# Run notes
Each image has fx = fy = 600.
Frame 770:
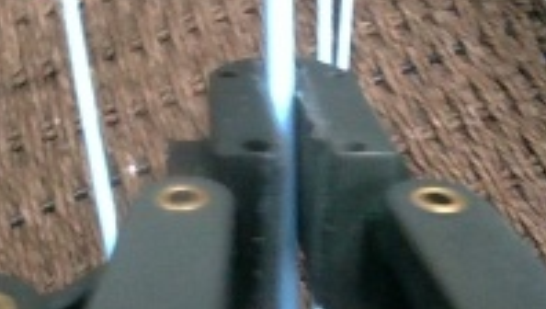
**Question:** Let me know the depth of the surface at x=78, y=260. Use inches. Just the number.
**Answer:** 7.3

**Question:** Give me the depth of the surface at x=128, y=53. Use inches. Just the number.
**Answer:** 8.6

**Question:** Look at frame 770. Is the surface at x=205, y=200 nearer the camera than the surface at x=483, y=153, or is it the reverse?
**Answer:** surface at x=205, y=200

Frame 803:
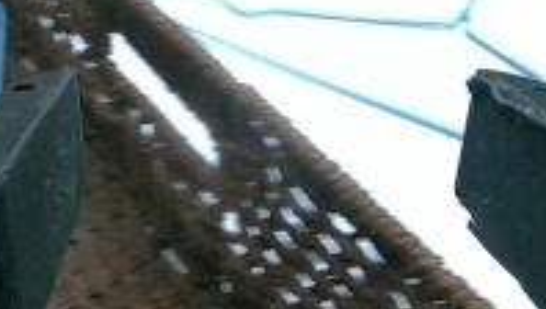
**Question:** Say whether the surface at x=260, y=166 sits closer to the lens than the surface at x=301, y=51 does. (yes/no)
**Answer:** Yes.

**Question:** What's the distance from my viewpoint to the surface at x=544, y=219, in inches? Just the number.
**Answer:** 3.7

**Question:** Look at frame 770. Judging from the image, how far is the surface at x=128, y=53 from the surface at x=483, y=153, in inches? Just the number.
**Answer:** 5.3

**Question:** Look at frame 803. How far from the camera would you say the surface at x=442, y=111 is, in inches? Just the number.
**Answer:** 14.5

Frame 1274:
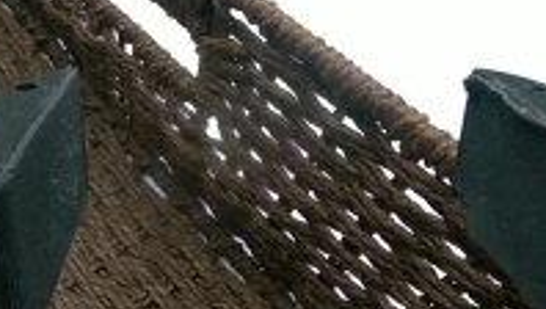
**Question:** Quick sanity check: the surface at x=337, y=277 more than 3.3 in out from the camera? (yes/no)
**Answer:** Yes.

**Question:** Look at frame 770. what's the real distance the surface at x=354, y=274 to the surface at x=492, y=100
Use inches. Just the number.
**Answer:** 6.5

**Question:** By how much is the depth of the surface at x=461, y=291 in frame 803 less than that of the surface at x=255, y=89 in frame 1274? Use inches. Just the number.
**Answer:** 1.9

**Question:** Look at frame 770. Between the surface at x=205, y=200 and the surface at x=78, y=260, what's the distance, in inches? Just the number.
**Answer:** 4.8

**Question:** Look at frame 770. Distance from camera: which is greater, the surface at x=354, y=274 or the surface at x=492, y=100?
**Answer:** surface at x=492, y=100

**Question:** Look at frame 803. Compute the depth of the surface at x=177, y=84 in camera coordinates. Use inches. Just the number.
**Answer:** 8.4

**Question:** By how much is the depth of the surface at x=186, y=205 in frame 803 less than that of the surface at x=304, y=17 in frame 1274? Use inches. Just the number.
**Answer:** 5.6

